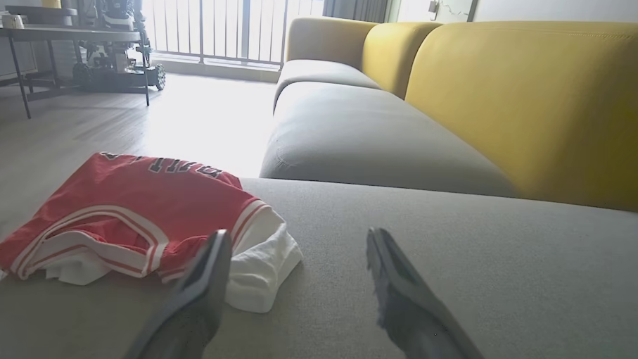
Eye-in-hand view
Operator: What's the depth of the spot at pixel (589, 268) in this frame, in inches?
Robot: 15.2 in
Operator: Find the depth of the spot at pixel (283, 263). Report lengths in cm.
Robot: 31.6 cm
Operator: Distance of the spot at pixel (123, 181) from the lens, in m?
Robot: 0.364 m
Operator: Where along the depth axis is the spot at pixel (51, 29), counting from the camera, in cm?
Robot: 184.9 cm
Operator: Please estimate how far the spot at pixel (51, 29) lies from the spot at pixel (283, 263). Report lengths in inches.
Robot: 90.7 in
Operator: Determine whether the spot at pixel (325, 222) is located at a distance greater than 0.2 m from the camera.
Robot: yes
